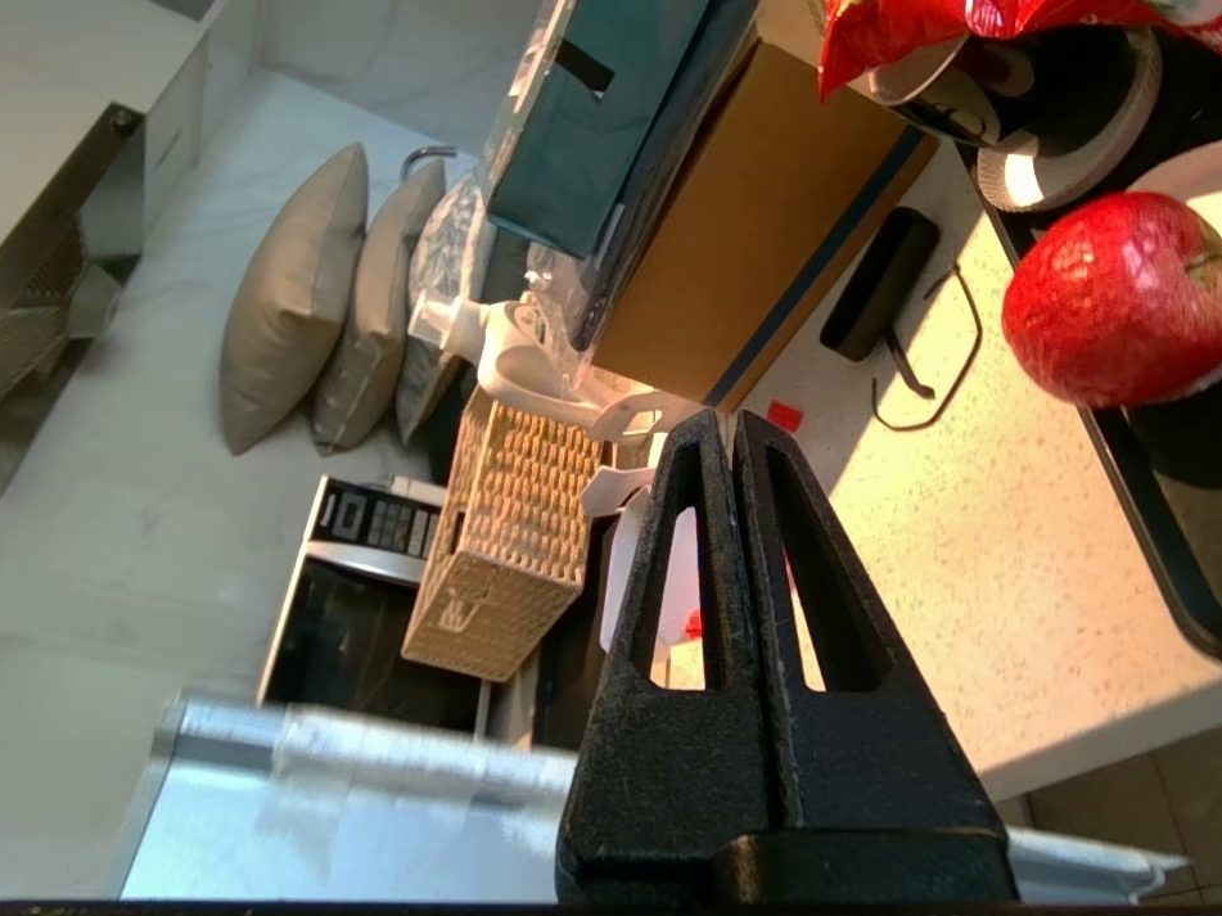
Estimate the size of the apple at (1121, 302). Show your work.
True size ≈ 7.8 cm
Endpoints: (1059, 219), (1186, 388)
Size in the image = √((1186 − 1059)² + (388 − 219)²) = 211 px
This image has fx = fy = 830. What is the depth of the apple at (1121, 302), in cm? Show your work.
Depth = focal length × true size / size in the image = 830 × 7.8 / 211 = 30.7 cm
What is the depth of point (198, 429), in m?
1.470
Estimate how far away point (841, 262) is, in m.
0.611
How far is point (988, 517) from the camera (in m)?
0.427
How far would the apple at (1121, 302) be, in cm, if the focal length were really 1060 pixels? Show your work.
Depth = focal length × true size / size in the image = 1060 × 7.8 / 211 = 39.2 cm
